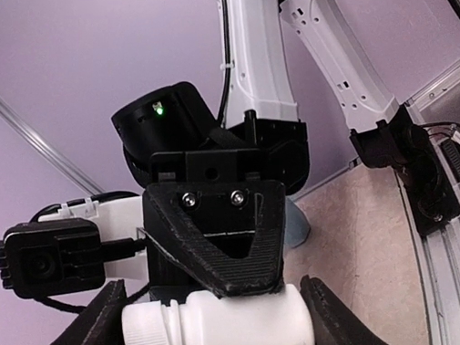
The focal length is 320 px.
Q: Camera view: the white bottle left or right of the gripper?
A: right
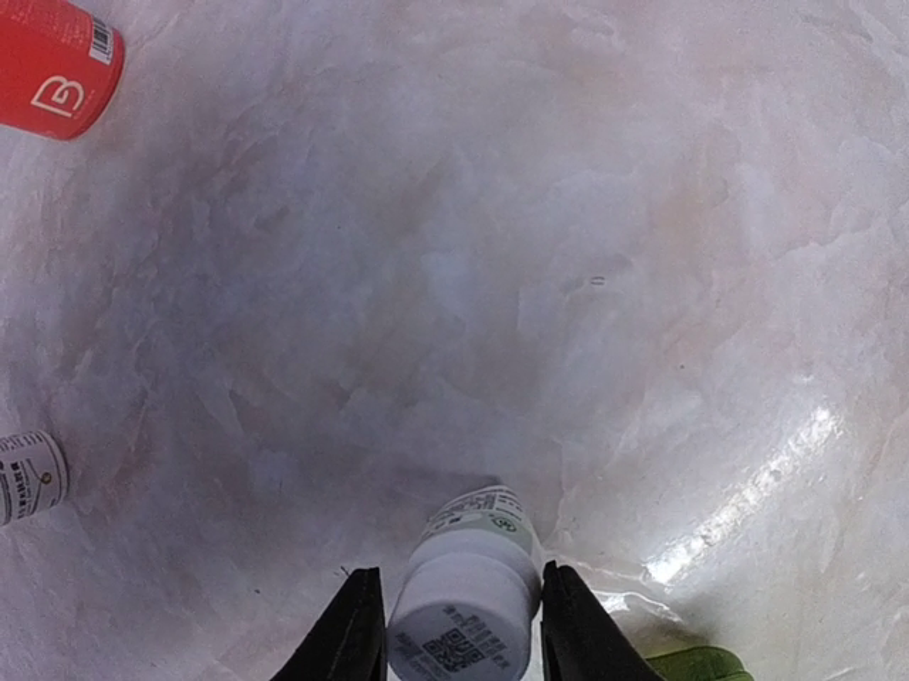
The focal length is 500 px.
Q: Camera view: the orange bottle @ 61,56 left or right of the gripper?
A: left
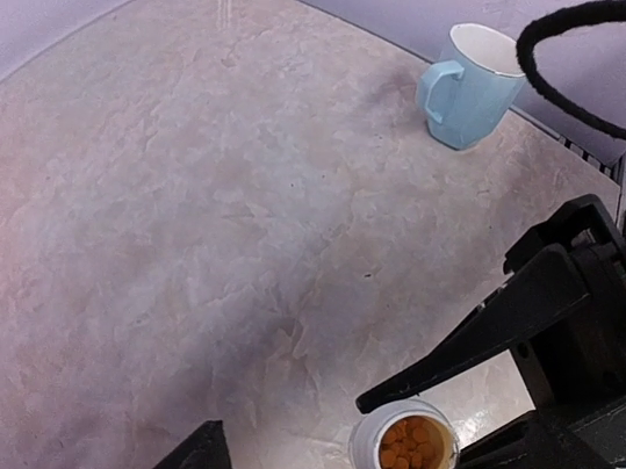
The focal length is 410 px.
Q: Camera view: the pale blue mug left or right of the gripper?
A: right
